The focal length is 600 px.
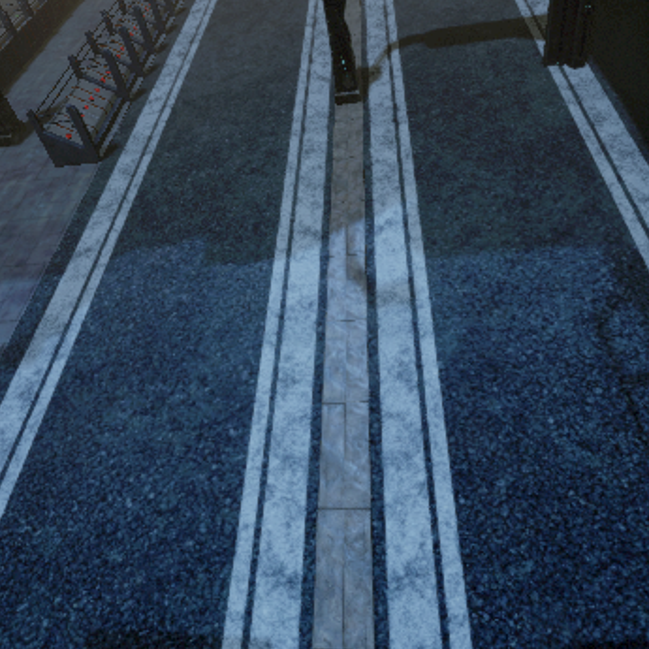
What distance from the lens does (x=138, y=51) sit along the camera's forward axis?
1422cm

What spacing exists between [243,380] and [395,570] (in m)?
2.86

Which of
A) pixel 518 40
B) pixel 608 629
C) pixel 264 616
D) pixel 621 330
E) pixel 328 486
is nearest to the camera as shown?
pixel 608 629

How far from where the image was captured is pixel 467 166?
9.81 metres

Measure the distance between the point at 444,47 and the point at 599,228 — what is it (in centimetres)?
628

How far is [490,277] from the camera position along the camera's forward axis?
8235 millimetres

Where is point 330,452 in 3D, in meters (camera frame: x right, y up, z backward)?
(0.05, -1.37, -6.95)

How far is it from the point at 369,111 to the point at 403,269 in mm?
4423

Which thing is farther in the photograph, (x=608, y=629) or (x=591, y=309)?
(x=591, y=309)

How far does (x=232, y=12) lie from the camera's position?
1568cm

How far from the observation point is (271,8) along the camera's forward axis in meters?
15.4

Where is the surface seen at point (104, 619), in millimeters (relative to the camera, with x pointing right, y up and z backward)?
(-2159, -2821, -6223)

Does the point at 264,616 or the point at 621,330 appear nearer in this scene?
the point at 264,616

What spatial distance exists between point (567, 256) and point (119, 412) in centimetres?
626

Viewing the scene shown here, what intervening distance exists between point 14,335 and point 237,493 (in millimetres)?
4525

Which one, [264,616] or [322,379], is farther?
[322,379]

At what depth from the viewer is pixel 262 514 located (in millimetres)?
6645

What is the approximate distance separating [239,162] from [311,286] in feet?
11.9

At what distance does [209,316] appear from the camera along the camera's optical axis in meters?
8.53

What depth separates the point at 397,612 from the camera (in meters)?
5.92

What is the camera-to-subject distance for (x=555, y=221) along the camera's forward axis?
28.6 ft

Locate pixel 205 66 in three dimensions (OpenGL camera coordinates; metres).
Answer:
(-2.87, 6.24, -13.72)

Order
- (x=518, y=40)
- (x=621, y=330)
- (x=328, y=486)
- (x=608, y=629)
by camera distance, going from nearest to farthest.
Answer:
1. (x=608, y=629)
2. (x=328, y=486)
3. (x=621, y=330)
4. (x=518, y=40)
